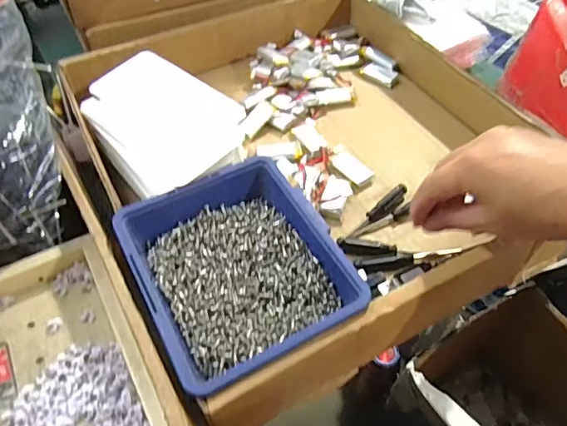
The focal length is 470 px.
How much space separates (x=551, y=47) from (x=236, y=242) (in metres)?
0.33

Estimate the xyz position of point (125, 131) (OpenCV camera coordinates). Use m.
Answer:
(-0.132, -0.067, 0.393)

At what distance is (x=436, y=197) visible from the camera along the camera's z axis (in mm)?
316

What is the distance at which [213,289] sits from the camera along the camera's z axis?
0.32m

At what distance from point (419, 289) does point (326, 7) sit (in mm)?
383

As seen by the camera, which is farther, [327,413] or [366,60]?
[327,413]

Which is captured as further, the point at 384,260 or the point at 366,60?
the point at 366,60

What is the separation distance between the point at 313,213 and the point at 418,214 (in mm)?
77

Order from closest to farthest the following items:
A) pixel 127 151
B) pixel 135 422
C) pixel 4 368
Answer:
pixel 135 422
pixel 4 368
pixel 127 151

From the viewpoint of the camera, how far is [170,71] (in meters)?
0.43

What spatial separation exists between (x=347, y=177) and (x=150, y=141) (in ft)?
0.56

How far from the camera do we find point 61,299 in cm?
34.2

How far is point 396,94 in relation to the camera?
0.51m

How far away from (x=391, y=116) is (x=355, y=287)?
0.806 ft

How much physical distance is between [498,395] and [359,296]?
0.81 metres

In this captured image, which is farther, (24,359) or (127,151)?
(127,151)

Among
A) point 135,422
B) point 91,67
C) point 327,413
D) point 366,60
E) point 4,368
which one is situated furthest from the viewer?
point 327,413

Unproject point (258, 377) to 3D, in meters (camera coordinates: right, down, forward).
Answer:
(-0.014, 0.092, 0.265)

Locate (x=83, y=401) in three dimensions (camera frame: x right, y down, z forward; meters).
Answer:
(-0.123, 0.116, 0.292)

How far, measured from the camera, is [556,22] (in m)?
0.42

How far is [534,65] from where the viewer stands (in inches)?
17.53

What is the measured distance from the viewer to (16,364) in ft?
1.03

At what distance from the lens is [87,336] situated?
321 millimetres
